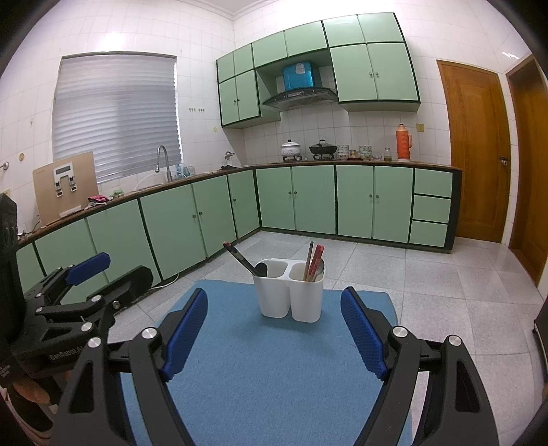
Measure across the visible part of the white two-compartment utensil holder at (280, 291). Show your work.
Physical size ≈ 14.1 cm
Edge pixels: (255, 286), (322, 293)
Size in the image = √((322 − 255)² + (293 − 286)²) = 67 px
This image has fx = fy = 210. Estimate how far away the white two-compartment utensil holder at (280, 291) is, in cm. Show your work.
Distance = focal length × physical size ÷ size in the image = 210 × 14.1 ÷ 67 = 44.2 cm
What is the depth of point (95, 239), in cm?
100.5
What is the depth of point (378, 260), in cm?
158.5
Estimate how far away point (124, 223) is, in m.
1.182
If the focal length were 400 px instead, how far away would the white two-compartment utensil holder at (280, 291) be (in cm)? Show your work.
Distance = focal length × physical size ÷ size in the image = 400 × 14.1 ÷ 67 = 84.2 cm
